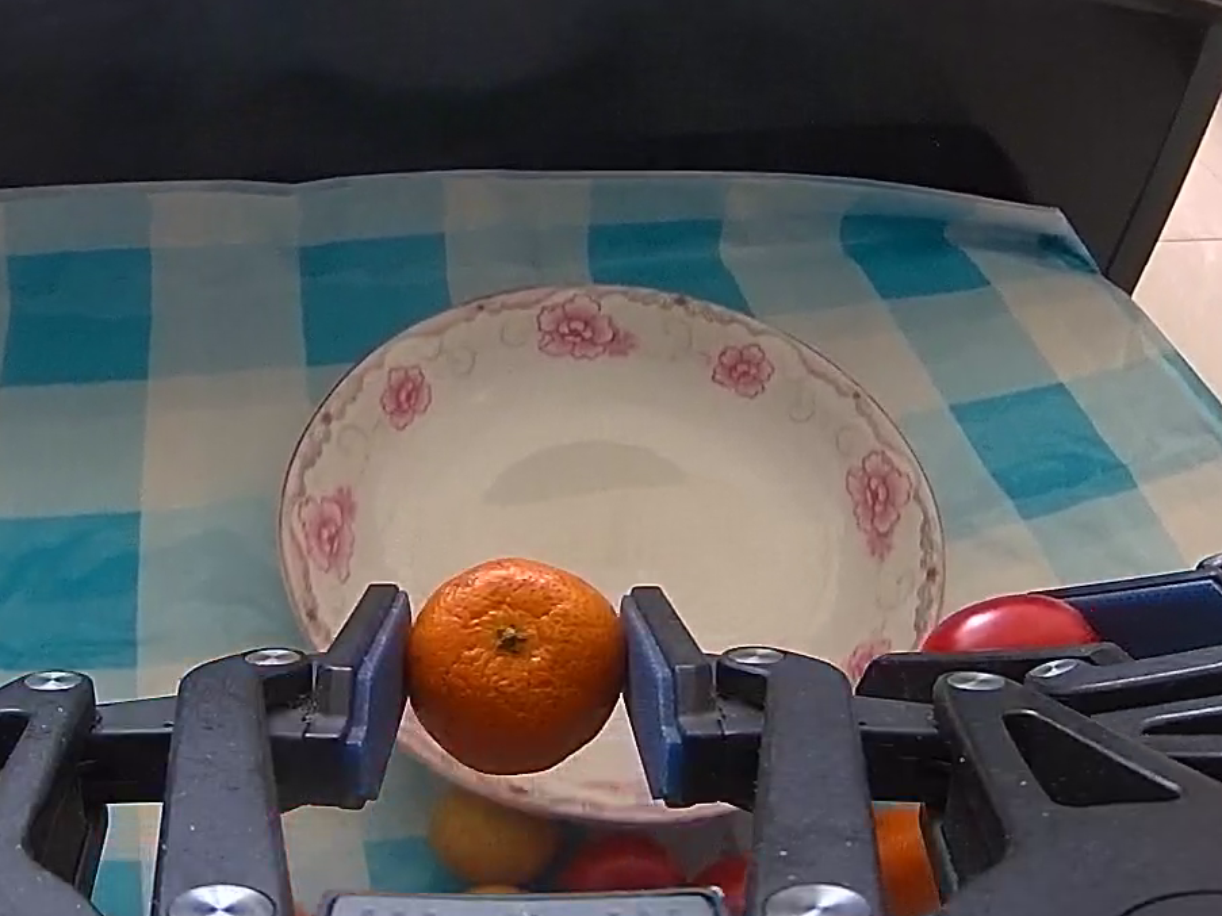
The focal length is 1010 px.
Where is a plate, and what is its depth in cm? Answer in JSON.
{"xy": [629, 437], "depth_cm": 32.4}
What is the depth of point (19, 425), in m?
0.312
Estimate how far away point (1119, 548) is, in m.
0.301
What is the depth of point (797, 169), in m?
0.405
